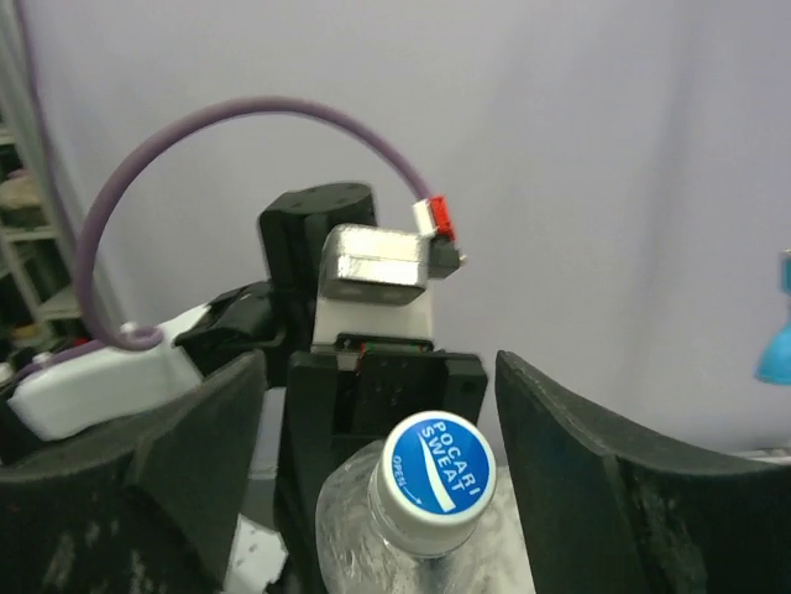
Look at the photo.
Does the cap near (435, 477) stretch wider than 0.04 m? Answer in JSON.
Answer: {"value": false}
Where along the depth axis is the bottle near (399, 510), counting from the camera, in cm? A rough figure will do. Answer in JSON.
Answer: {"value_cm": 11}
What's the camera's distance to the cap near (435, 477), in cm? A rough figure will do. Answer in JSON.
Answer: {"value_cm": 12}
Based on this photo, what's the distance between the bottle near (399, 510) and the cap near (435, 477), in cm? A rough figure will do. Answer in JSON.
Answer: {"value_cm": 1}
